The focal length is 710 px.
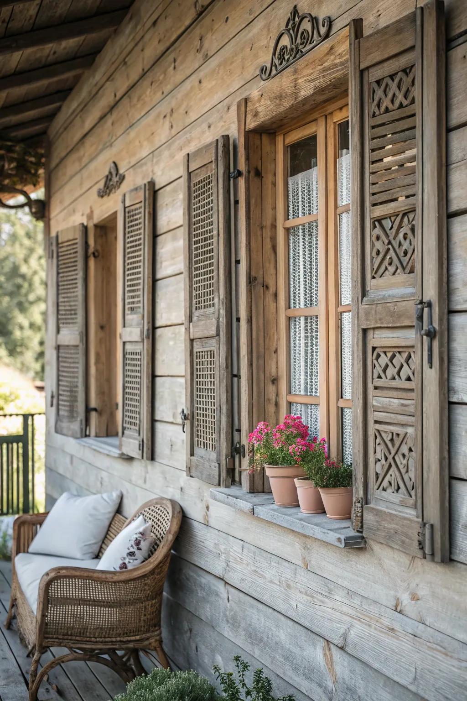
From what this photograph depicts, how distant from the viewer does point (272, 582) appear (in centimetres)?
251

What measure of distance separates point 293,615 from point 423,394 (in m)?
1.03

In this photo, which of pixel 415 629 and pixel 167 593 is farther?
pixel 167 593

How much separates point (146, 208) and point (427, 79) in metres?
2.17

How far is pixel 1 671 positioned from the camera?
332cm

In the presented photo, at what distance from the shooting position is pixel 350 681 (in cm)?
207

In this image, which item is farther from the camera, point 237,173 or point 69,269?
point 69,269

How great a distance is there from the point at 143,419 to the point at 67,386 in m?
1.71

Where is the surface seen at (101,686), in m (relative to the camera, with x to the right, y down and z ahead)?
(-0.59, 1.50, 3.18)

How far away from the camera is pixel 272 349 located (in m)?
2.69

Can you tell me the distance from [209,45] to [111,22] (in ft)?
4.88

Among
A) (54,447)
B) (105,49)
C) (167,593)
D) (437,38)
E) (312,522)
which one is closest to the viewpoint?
(437,38)

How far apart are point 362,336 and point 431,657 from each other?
33.1 inches

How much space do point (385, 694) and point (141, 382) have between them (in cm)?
220

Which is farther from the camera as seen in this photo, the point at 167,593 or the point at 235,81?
the point at 167,593

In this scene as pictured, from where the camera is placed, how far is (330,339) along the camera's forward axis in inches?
94.8

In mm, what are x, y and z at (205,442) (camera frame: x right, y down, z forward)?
(-118, 389, 2984)

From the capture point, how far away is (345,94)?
2.29 meters

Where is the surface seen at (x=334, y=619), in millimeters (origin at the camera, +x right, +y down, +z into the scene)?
(308, 818, 2160)

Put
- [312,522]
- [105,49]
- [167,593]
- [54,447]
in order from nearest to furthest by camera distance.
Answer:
[312,522] < [167,593] < [105,49] < [54,447]

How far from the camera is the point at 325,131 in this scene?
2428 mm

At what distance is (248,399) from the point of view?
2648 millimetres

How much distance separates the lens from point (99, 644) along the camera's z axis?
9.70 ft
